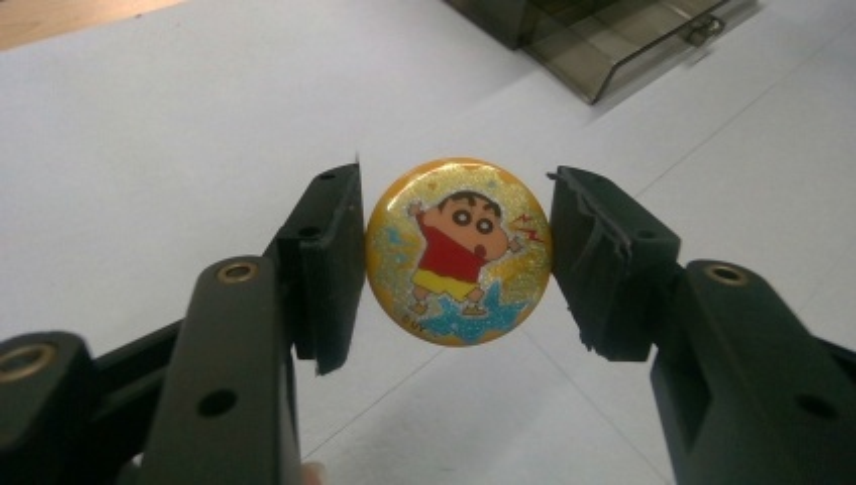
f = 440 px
From the lens, the round badge near (459, 243) is about 9.2 cm away.
Width-wise, the round badge near (459, 243) comes in at 3.9 cm.
